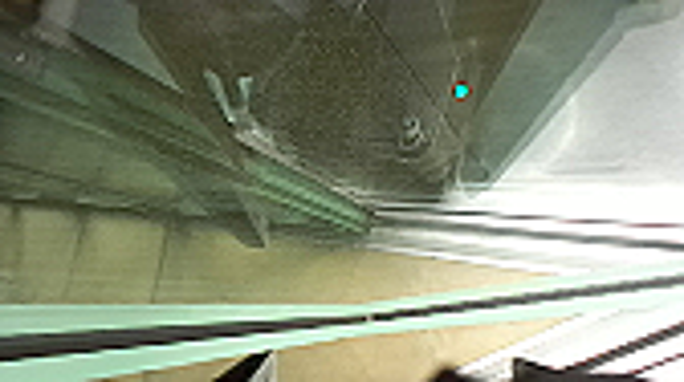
Give me the depth of the spot at pixel (50,71).
[A] 26 centimetres [B] 11 centimetres [C] 17 centimetres
[C] 17 centimetres
I need to know which is nearer the camera, the spot at pixel (152,18) or the spot at pixel (189,50).
[A] the spot at pixel (189,50) [B] the spot at pixel (152,18)
[B] the spot at pixel (152,18)
Checking: how far is the spot at pixel (181,18) from my camera right now?
[A] 15 centimetres [B] 6 centimetres [C] 9 centimetres [D] 3 centimetres
[A] 15 centimetres
Camera-to-spot at pixel (67,75) range?
[A] 18 centimetres [B] 81 centimetres [C] 49 centimetres [D] 29 centimetres
[A] 18 centimetres
From the camera, how far is the spot at pixel (63,58)?
[A] 6 centimetres [B] 17 centimetres [C] 10 centimetres
[B] 17 centimetres
How far is the spot at pixel (38,50) from me, looking through this camera?
[A] 17 centimetres [B] 7 centimetres [C] 11 centimetres
[A] 17 centimetres
